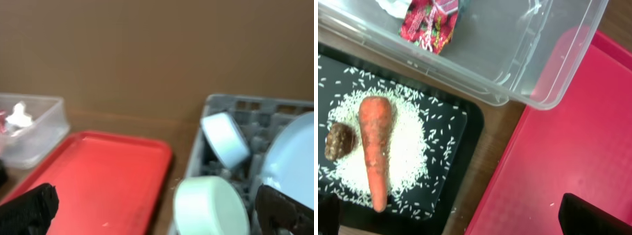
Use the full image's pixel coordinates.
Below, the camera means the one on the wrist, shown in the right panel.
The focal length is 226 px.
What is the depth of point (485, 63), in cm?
30.3
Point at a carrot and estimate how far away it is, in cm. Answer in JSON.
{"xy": [374, 156], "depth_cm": 26.1}
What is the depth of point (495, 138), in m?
0.322
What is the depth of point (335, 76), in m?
0.269
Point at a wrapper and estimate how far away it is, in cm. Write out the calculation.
Position in the image: (431, 25)
Endpoints: (407, 11), (453, 29)
Apparent span = sqrt((453 - 407)^2 + (29 - 11)^2) = 49 px
Real span ≈ 5.5 cm
Distance from the camera = focal length * real span / apparent span = 226 * 5.5 / 49 = 25.4 cm
